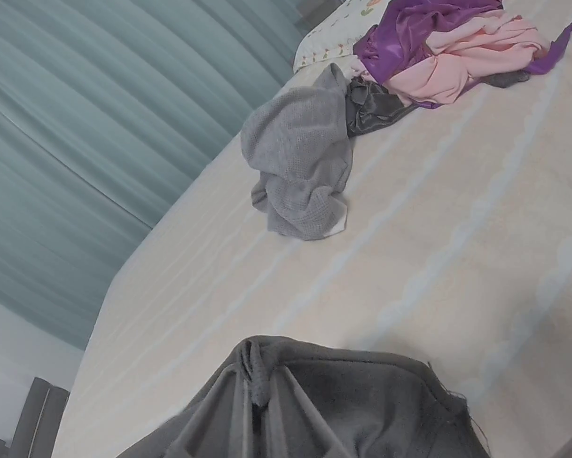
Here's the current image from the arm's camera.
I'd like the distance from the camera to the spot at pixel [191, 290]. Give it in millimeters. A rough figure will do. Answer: Relative to the camera, the spot at pixel [191, 290] sits at a depth of 415 mm.
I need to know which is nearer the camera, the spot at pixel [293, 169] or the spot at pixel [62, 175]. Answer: Between the spot at pixel [293, 169] and the spot at pixel [62, 175], the lens is nearest to the spot at pixel [293, 169].
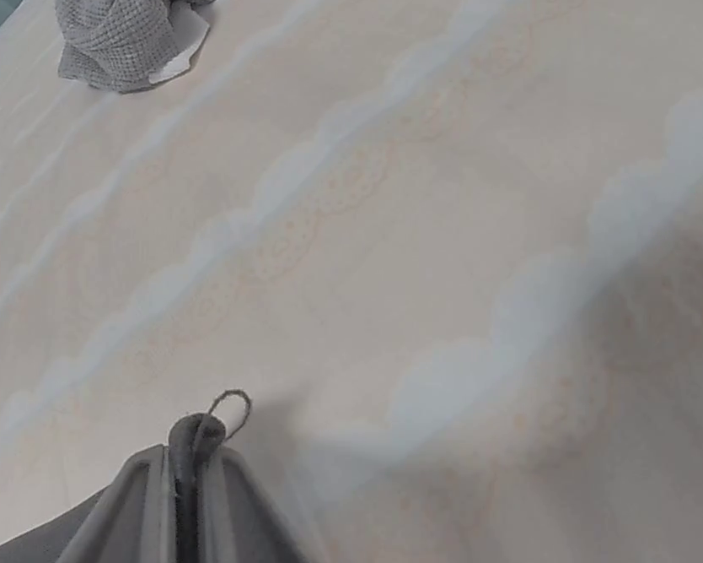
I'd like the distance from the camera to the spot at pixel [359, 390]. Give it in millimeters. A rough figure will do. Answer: Relative to the camera, the spot at pixel [359, 390] sits at a depth of 103 mm.
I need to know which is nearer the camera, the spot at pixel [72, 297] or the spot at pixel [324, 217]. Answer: Between the spot at pixel [72, 297] and the spot at pixel [324, 217], the lens is nearest to the spot at pixel [324, 217].
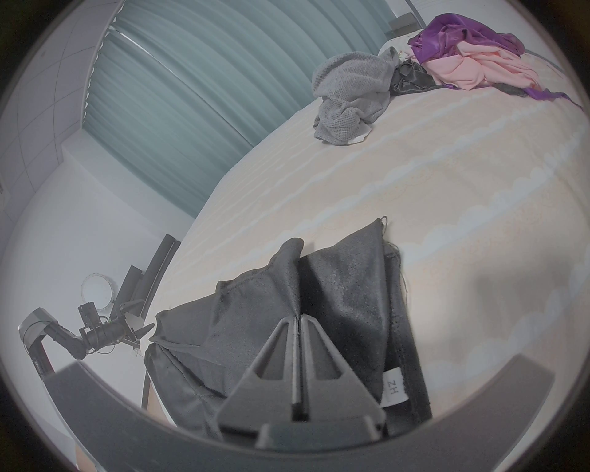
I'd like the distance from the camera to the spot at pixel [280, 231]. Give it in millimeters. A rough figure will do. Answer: Relative to the camera, the spot at pixel [280, 231] sits at a depth of 204 mm.
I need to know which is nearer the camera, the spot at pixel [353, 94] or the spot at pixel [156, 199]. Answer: Between the spot at pixel [353, 94] and the spot at pixel [156, 199], the lens is nearest to the spot at pixel [353, 94].
